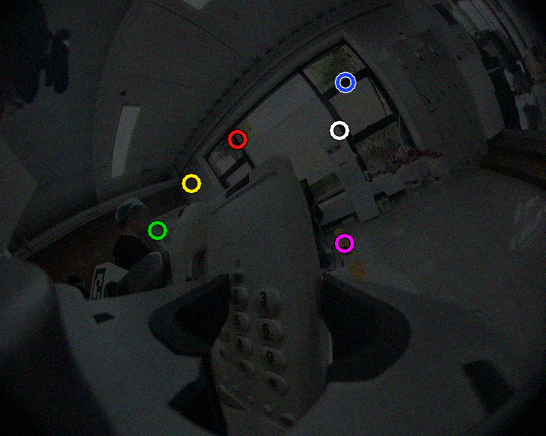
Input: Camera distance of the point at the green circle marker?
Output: ~2.60 metres
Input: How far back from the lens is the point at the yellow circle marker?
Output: ~3.35 metres
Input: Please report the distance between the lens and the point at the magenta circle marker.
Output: ~0.49 metres
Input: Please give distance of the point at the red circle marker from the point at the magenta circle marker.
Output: ~3.01 metres
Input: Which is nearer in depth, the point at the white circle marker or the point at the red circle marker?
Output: the point at the white circle marker
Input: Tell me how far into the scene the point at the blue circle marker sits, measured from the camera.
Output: ~1.62 metres
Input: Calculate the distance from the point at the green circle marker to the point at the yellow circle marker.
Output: ~1.45 metres
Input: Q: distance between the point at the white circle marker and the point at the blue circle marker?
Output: ~0.83 metres
